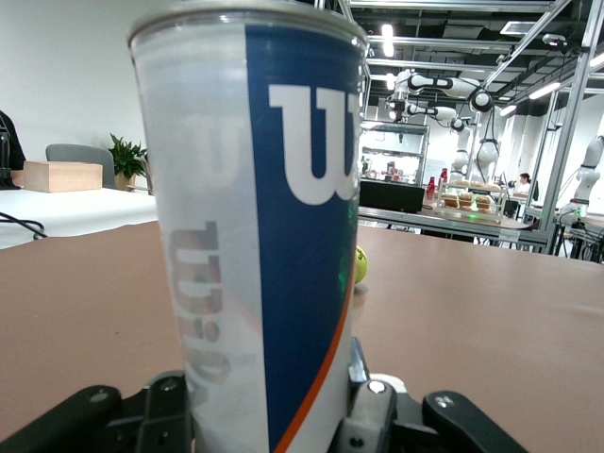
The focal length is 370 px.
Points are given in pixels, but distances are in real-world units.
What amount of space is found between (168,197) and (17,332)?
1.163 ft

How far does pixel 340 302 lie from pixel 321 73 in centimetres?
5.6

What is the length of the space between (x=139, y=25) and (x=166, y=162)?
0.029 metres

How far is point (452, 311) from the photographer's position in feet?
1.689

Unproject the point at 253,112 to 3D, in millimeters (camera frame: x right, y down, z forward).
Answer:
(-11, -24, 75)

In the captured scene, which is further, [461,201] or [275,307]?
[461,201]

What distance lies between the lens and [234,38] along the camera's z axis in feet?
0.236

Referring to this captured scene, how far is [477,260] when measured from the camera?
0.865 metres

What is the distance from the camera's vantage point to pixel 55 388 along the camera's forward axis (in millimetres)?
265

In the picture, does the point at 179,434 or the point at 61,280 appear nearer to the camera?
the point at 179,434

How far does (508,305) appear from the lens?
1.869 feet

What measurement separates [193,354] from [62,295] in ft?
1.356

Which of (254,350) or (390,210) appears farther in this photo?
(390,210)

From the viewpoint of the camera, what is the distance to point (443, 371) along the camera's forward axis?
35.2 cm

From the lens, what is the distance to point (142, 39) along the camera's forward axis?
0.255ft

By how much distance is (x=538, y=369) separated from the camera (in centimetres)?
37.8

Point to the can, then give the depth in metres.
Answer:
(250, 217), 0.080 metres

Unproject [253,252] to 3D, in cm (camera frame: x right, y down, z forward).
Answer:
(-1.2, 0.5, 8.2)
